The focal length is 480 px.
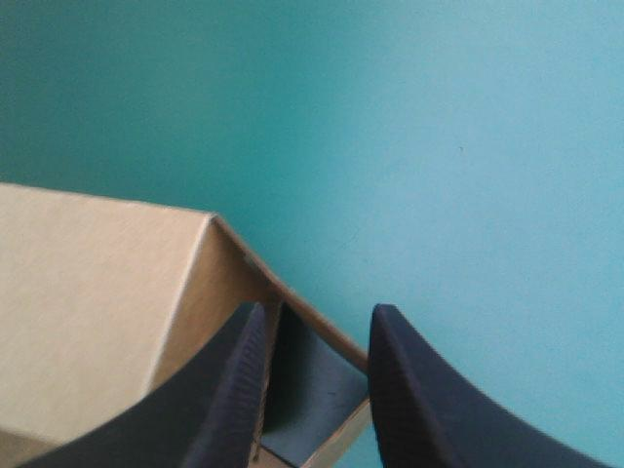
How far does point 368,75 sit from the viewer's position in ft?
1.40

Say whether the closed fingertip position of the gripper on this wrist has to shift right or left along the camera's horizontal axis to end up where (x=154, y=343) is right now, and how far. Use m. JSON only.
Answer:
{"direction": "left", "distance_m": 0.065}

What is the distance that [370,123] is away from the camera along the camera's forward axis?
0.41 m

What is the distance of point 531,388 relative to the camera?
0.34 meters

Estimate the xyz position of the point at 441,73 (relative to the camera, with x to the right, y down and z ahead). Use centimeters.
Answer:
(11.2, -11.9, 41.6)

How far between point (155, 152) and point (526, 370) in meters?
0.35

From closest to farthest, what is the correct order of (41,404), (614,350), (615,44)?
(41,404) → (614,350) → (615,44)

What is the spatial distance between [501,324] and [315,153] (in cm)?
19.8

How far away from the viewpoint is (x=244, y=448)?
0.10 metres

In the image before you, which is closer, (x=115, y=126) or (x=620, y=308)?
(x=620, y=308)

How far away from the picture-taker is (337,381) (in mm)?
354

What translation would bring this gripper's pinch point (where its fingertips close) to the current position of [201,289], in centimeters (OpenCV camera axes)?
(-5.2, 0.4, 10.2)

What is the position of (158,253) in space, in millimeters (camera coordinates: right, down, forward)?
(-66, 18, 210)

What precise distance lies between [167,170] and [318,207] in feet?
0.46

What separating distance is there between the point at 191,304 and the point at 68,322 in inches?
1.99

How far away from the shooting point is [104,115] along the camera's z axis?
17.95 inches

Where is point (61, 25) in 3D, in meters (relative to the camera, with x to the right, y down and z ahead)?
(-0.253, -0.189, 0.493)

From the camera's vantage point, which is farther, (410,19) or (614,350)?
(410,19)

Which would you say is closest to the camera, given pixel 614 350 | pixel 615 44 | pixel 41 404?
pixel 41 404

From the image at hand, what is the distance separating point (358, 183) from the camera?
399 mm

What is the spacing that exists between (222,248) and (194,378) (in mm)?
159

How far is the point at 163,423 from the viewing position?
6.9 centimetres

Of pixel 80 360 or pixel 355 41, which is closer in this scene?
pixel 80 360

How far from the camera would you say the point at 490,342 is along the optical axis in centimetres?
35.1

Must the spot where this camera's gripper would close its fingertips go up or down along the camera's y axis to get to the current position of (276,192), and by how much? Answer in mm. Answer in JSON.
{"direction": "up", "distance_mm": 48}

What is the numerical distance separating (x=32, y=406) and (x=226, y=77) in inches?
12.77

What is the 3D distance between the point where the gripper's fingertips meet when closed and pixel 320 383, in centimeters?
25.2
